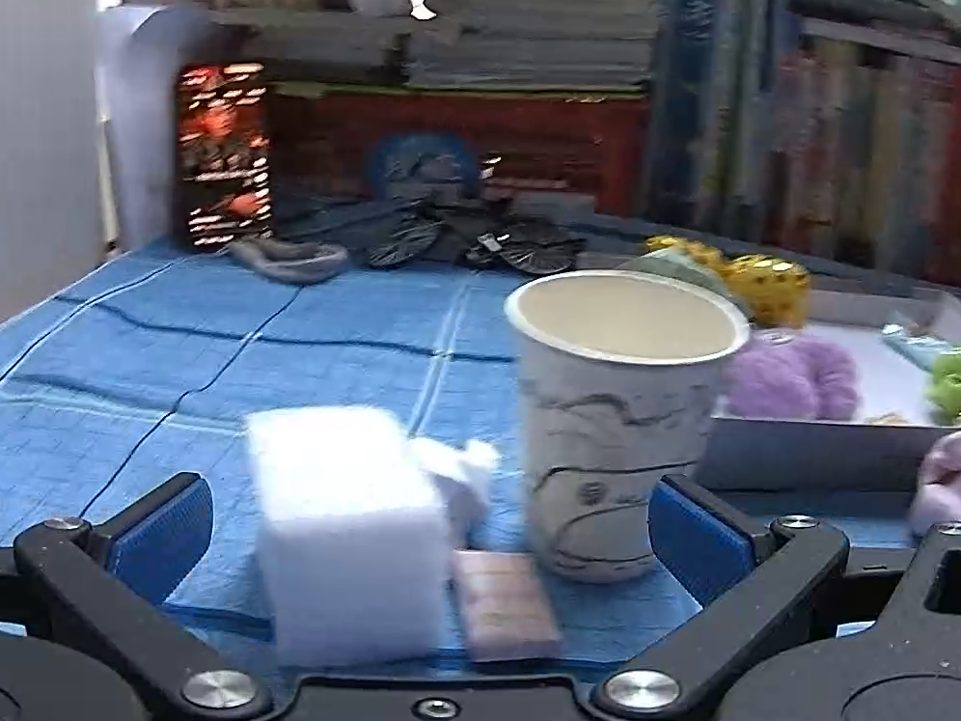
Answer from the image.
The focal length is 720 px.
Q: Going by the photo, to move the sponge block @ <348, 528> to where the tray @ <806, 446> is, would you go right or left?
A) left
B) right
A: B)
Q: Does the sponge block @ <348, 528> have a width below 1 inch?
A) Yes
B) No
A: B)
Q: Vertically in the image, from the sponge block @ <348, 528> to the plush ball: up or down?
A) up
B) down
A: A)
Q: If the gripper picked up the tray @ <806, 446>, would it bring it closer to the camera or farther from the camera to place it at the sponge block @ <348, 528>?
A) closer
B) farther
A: A)
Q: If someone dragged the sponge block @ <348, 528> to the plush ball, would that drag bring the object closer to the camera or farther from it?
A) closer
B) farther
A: B)
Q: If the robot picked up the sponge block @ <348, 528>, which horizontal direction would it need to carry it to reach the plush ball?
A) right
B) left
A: A)
